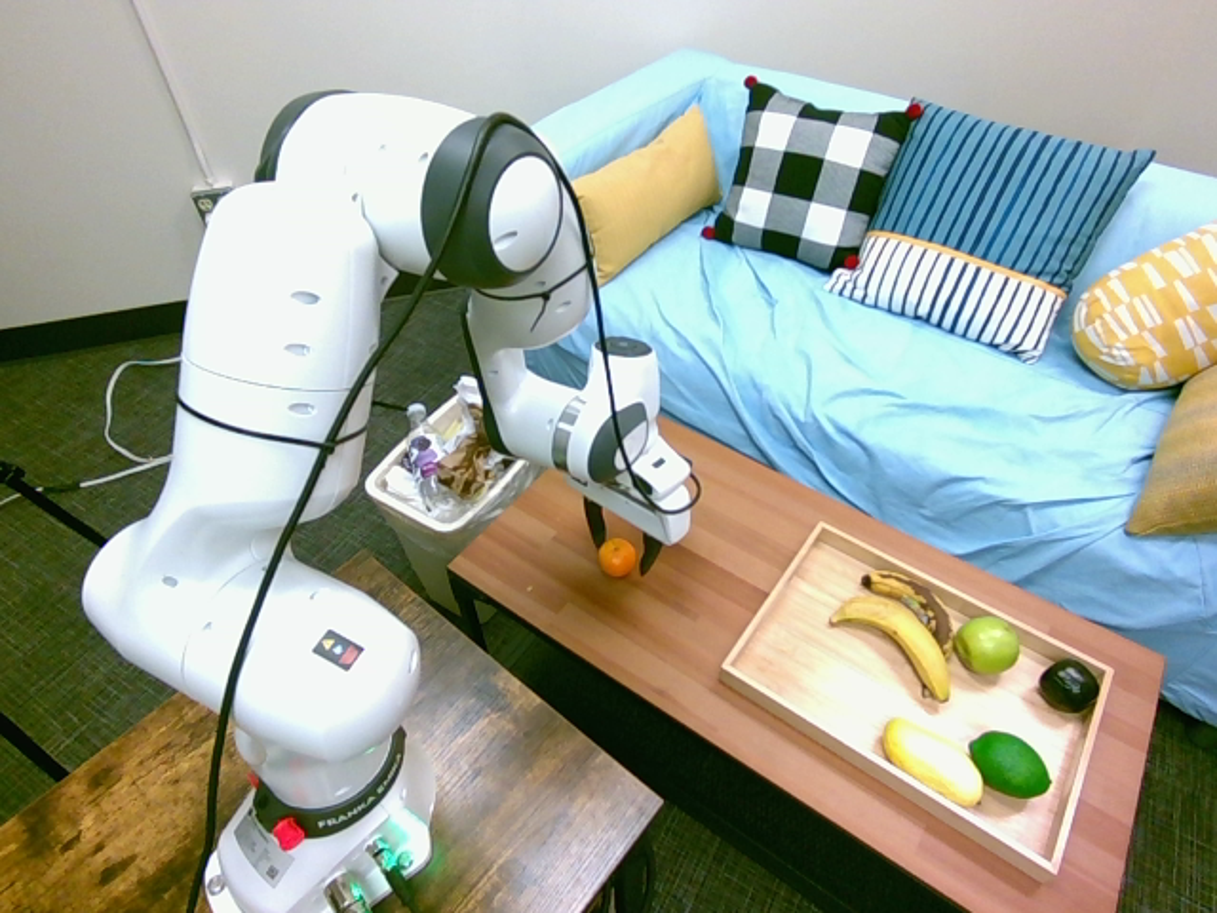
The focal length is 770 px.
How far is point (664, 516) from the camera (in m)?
0.96
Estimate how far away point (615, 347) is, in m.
0.89
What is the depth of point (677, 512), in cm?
96.3
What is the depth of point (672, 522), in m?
0.96
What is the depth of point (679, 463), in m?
0.96
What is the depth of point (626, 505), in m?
1.01
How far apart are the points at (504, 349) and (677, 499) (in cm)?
34.2
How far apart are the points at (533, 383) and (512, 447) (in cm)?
7.8
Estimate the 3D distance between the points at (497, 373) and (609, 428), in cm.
13.6
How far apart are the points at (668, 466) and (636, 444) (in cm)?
11.5
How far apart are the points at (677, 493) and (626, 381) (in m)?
0.18
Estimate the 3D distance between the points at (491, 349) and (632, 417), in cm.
18.8
